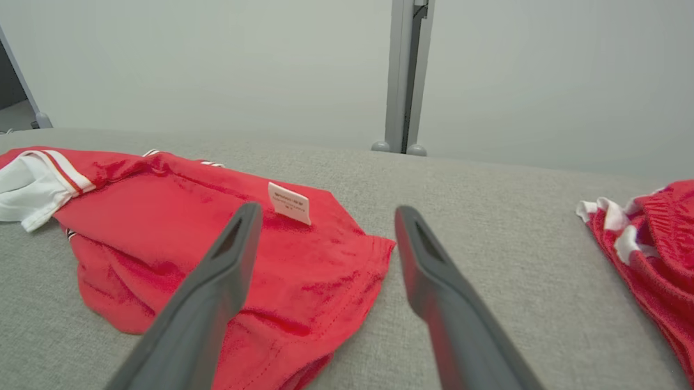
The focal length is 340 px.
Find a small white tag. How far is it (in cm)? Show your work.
Location: (292, 204)
Opposite edges: (269, 195), (309, 212)
Apparent size = sqrt((309 - 269)^2 + (212 - 195)^2) = 43 px
Real size ≈ 2.6 cm
Distance = focal length * real size / apparent size = 340 * 2.6 / 43 = 20.6 cm
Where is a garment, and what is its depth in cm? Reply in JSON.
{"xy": [688, 242], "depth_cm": 20.0}
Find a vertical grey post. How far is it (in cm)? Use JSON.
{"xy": [397, 37], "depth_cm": 57.5}
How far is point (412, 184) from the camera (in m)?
0.319
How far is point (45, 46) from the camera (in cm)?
80.7
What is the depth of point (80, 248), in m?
0.217
